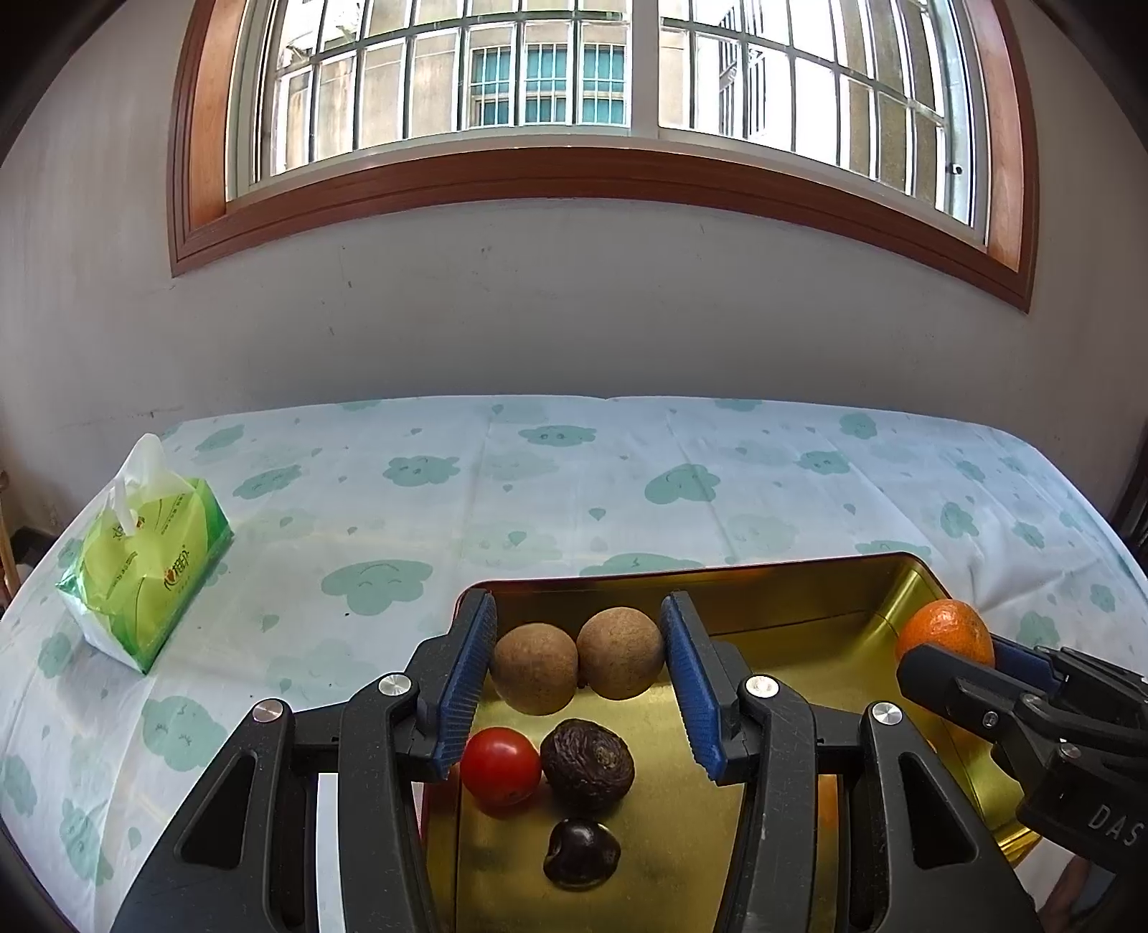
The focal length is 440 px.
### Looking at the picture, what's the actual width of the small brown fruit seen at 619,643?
2.1 cm

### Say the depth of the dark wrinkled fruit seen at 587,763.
13.1 cm

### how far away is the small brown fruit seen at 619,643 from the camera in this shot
10.2 cm

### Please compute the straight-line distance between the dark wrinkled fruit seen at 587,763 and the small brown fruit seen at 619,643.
6.4 cm

